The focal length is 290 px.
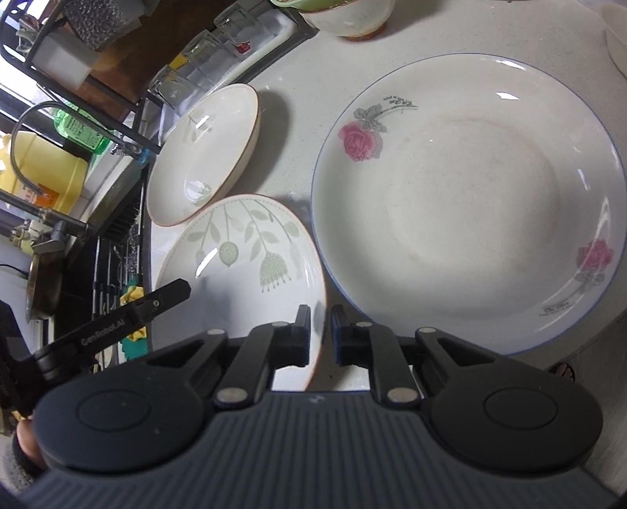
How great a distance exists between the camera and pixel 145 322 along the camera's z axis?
6.88 inches

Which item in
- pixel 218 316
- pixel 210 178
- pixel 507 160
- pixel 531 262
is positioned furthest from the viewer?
pixel 210 178

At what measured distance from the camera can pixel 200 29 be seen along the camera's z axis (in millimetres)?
319

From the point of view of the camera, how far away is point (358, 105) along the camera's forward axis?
19.1cm

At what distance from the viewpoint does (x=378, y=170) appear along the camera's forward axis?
0.199 m

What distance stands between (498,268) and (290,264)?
0.425 ft

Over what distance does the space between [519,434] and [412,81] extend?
207 mm

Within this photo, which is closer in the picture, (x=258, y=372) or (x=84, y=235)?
(x=258, y=372)

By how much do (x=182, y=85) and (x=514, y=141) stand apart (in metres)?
0.449

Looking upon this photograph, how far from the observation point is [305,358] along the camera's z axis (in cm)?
9.3

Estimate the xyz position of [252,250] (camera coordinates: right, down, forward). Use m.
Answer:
(-0.049, 0.008, 0.216)

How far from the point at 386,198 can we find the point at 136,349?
48.9cm

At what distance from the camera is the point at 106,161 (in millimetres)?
530

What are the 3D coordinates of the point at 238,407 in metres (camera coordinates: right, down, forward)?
(-0.017, 0.035, 0.052)

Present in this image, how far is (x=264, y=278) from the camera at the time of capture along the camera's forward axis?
205 millimetres

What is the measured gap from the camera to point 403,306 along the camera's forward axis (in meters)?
0.159

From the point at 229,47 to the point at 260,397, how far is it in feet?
1.465

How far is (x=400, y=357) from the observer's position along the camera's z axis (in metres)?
0.072

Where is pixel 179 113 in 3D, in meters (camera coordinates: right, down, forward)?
(-0.226, -0.207, 0.404)

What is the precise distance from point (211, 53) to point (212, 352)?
1.418ft

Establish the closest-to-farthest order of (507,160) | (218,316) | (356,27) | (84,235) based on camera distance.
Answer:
(507,160), (218,316), (356,27), (84,235)

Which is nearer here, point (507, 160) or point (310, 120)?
point (507, 160)
